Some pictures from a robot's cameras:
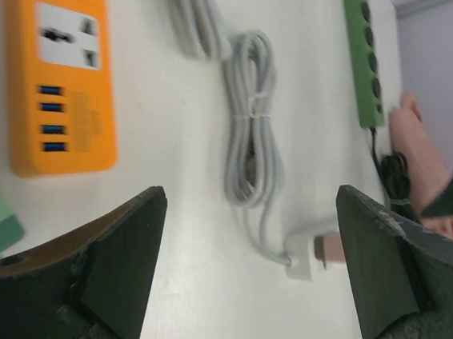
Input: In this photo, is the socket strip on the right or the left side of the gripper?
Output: Left
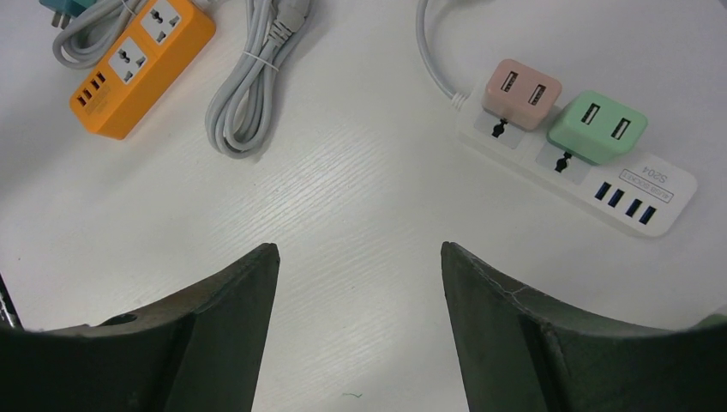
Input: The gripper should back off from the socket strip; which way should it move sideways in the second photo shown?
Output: Left
